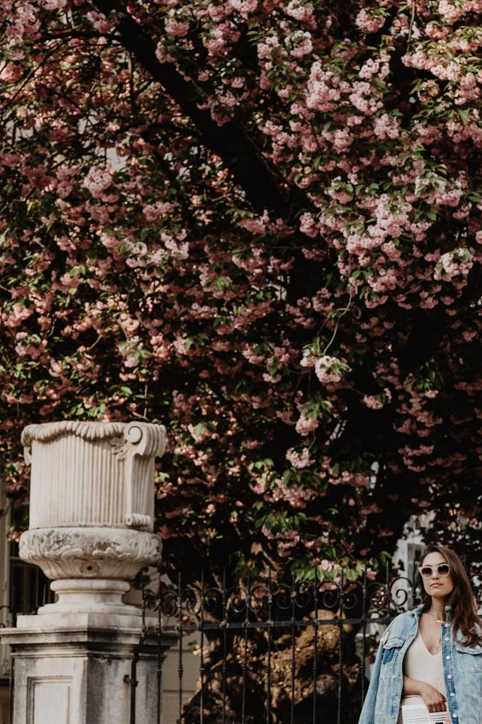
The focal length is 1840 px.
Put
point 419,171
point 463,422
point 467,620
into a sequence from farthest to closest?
1. point 463,422
2. point 419,171
3. point 467,620

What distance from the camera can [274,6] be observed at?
13705 mm

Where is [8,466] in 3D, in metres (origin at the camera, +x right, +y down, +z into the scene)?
(-1.93, 0.86, 15.21)

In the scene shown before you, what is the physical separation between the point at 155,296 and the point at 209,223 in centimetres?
73

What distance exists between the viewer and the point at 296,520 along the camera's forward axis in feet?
45.3

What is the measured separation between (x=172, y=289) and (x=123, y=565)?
292 centimetres

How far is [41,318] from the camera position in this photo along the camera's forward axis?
592 inches

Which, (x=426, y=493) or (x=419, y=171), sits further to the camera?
(x=426, y=493)

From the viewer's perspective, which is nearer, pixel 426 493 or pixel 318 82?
pixel 318 82

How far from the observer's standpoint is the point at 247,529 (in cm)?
1596

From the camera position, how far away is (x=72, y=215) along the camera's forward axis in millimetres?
14226

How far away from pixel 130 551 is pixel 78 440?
2.63 ft

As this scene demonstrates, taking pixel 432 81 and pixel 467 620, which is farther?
pixel 432 81

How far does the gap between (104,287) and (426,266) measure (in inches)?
102

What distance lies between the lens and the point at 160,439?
12.0m

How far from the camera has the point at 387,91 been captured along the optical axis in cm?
1326

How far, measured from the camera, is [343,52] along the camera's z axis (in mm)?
13146

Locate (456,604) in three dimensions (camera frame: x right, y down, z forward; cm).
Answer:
(91, 102, 766)

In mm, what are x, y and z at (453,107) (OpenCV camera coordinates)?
(1486, -1775, 12926)

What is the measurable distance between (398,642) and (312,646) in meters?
6.90

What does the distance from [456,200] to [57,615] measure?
153 inches

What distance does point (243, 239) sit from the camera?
45.7ft

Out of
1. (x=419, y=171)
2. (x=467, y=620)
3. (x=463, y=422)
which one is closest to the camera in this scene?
(x=467, y=620)
